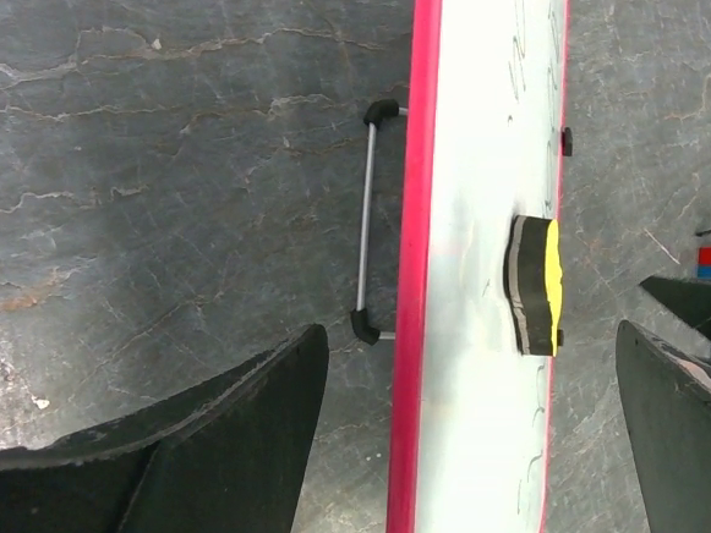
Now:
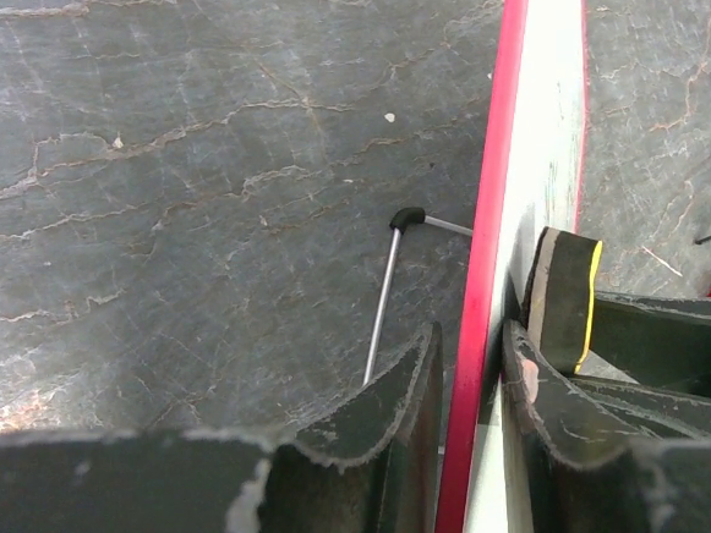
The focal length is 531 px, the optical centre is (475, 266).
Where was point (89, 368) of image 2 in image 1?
[107, 255]
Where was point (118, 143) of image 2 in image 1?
[156, 44]
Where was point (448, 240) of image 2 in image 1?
hidden
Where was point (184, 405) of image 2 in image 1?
[191, 306]
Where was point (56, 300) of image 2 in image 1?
[83, 184]
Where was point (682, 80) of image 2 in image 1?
[701, 74]
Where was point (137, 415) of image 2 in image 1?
[147, 307]
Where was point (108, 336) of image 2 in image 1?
[127, 228]
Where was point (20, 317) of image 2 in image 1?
[46, 195]
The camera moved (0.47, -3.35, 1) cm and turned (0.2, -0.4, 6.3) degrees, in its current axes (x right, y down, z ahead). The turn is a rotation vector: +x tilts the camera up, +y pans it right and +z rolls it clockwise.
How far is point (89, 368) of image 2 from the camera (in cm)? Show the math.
Same point in image 1: (107, 255)
Lens distortion: small
Corrected for the turn = (107, 255) rotated by (-0.2, 0.4, -6.3) degrees = (114, 297)
Shift in y = 297 - 368 = -71 px
Pixels from centre = 297 - 266 = 31 px
Depth = (focal length · move down - pixels from centre · move ahead) / shift = (531 · (-3.35) - 31 · 1) / (-71) = (-1778.85 - 31) / (-71) = -1809.85 / (-71) = 25.5 cm
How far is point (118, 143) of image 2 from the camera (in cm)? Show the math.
Same point in image 1: (156, 44)
Lens distortion: small
Corrected for the turn = (156, 44) rotated by (-0.2, 0.4, -6.3) degrees = (139, 83)
Shift in y = 83 - 143 = -60 px
Pixels from centre = 83 - 266 = -183 px
Depth = (focal length · move down - pixels from centre · move ahead) / shift = (531 · (-3.35) - (-183) · 1) / (-60) = (-1778.85 - (-183)) / (-60) = -1595.85 / (-60) = 26.6 cm
